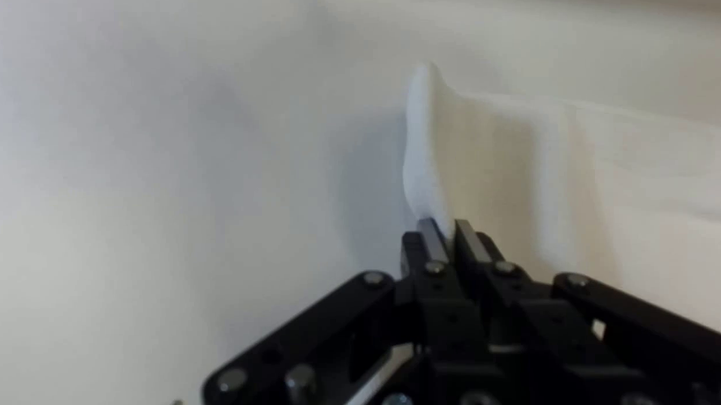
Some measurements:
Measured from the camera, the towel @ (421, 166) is 18.0 cm away.
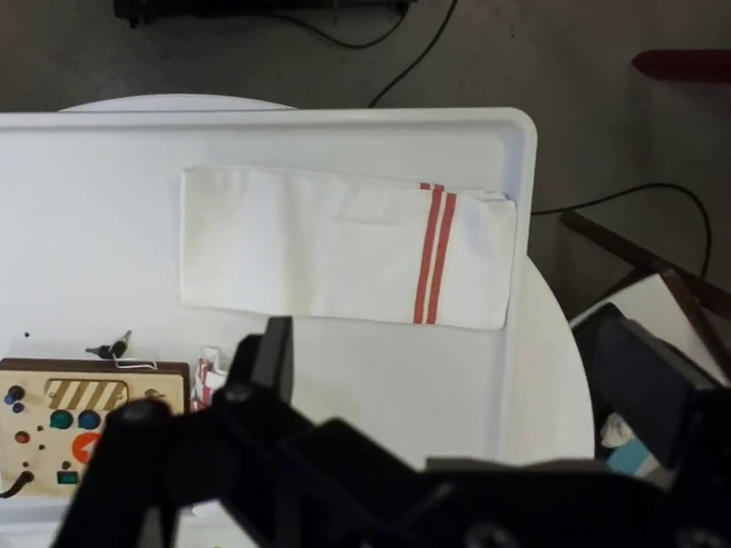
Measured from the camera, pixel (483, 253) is 56.5 cm away.
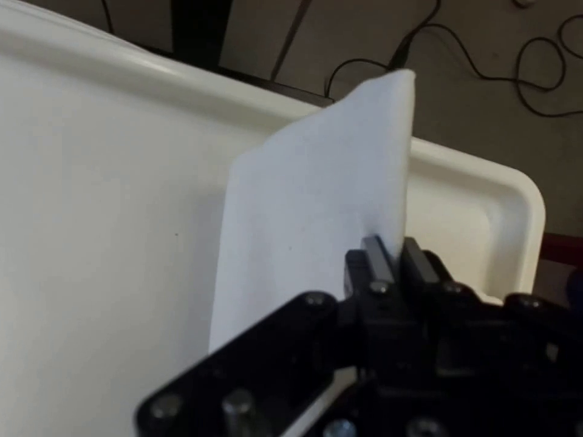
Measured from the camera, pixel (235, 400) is 8.9 cm away.
